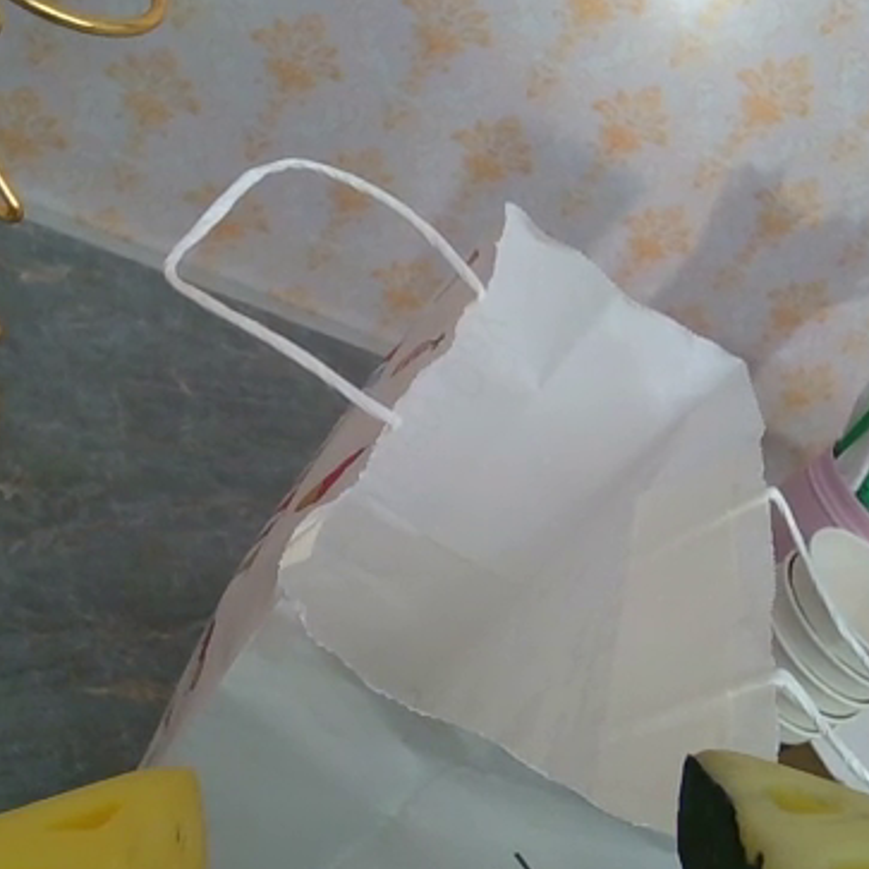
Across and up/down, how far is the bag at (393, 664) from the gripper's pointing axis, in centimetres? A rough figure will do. The in-plane displacement from the gripper axis to the bag at (393, 664) amounts to 3 centimetres left and 24 centimetres down.
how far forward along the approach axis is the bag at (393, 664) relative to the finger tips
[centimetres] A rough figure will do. In the gripper's forward direction, the gap from the tips to the bag at (393, 664) measures 33 centimetres.
